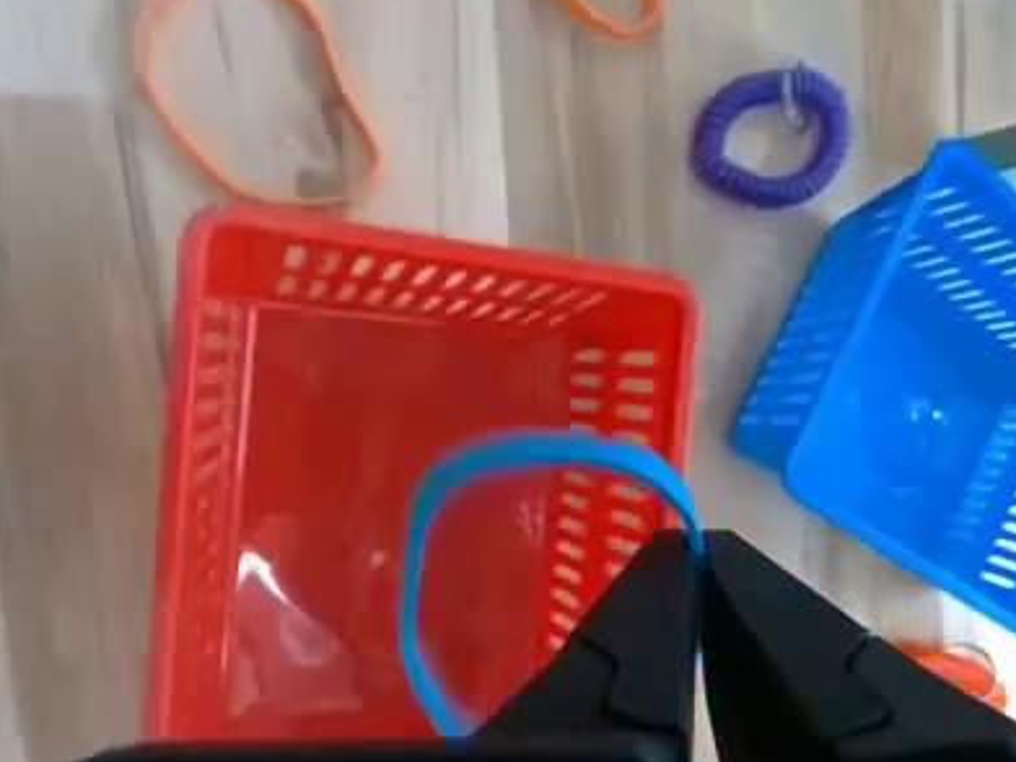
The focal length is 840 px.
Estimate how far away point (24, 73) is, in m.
0.192
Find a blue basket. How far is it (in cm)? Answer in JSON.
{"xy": [970, 405], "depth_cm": 32.7}
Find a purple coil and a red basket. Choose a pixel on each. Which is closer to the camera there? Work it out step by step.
Purple coil: pixel (794, 89), depth ≈ 28.0 cm
Red basket: pixel (379, 346), depth ≈ 22.9 cm
Depths: 22.9 < 28.0
Closer to the camera: red basket
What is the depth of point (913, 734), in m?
0.058
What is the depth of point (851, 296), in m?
0.242
